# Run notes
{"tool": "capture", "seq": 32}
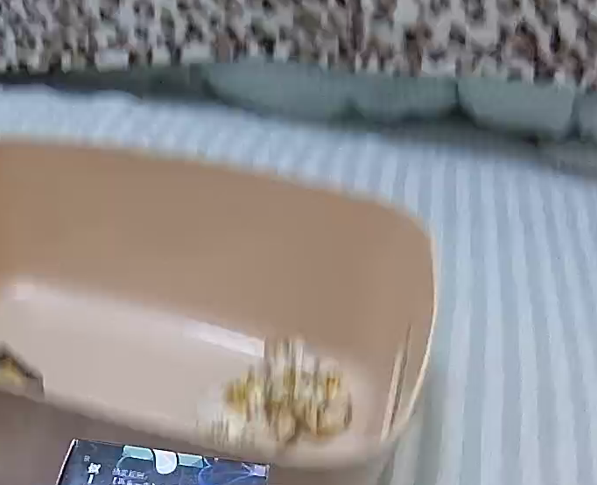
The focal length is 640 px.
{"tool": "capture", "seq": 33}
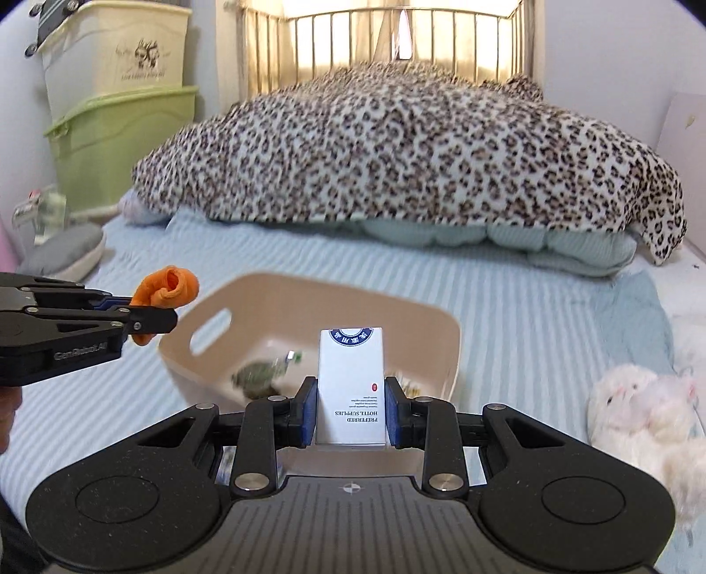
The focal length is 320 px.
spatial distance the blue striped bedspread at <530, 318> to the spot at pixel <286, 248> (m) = 0.53
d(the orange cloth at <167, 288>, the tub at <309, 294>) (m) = 0.25
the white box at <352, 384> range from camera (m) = 0.13
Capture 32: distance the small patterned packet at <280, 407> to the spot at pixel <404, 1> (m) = 0.45
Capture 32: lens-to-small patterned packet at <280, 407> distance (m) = 0.34
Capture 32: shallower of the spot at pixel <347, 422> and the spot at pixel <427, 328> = spot at pixel <427, 328>
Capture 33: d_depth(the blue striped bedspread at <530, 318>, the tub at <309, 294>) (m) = 0.08
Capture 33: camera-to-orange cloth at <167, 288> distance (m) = 0.19
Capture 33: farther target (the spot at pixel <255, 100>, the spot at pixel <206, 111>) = spot at pixel <206, 111>
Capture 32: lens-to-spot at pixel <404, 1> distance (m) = 0.63
